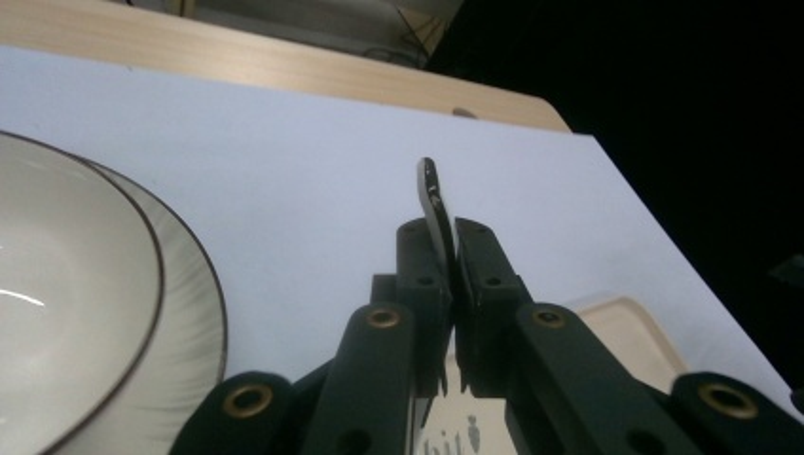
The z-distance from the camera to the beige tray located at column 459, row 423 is 24.0 cm.
